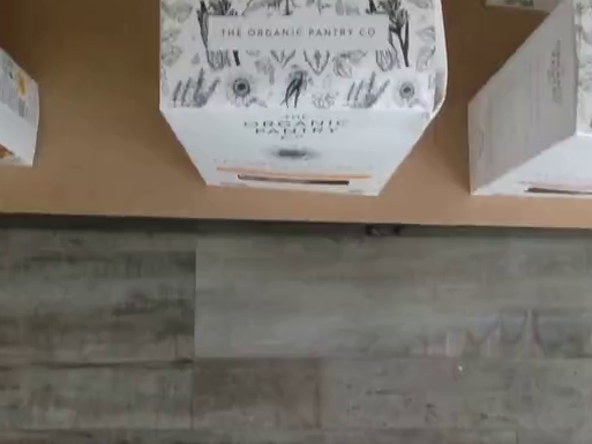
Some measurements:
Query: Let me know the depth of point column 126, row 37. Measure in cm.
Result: 49.3 cm
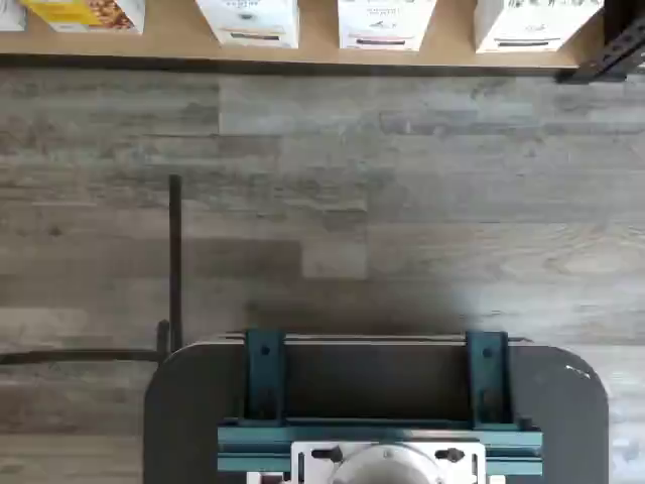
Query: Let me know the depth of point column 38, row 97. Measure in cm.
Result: 101.0 cm
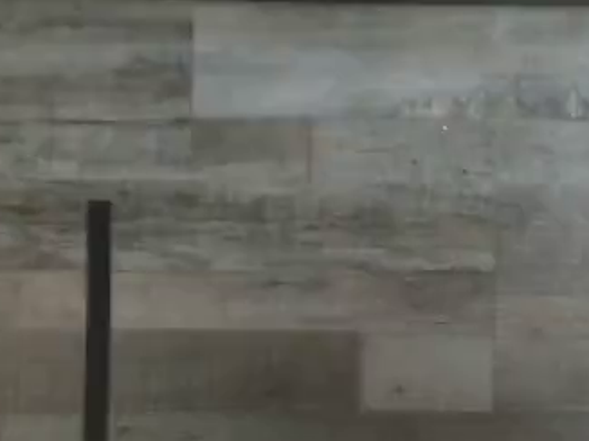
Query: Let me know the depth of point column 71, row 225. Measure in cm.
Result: 89.4 cm
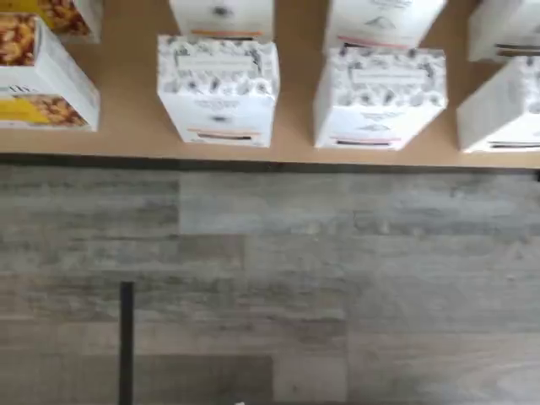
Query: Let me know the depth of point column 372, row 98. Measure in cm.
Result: 53.3 cm
